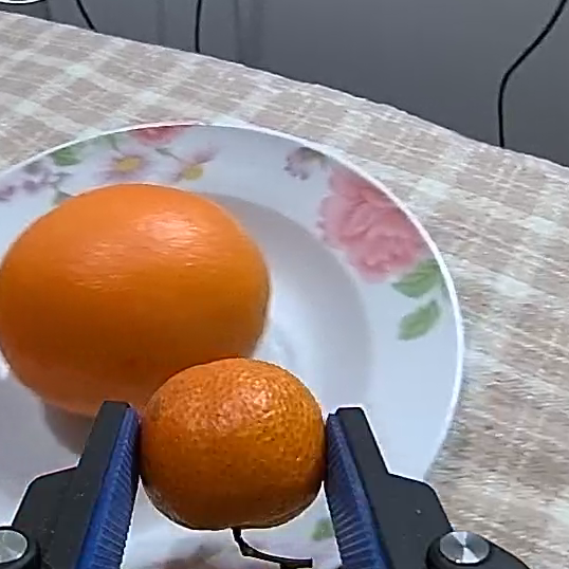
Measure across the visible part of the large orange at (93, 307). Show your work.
True size ≈ 7.1 cm
Opposite edges: (3, 353), (246, 232)
Apparent size = √((246 - 3)² + (353 - 232)²) = 271 px
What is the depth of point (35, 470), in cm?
17.7
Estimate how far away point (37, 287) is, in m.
0.158
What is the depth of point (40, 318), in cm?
15.6
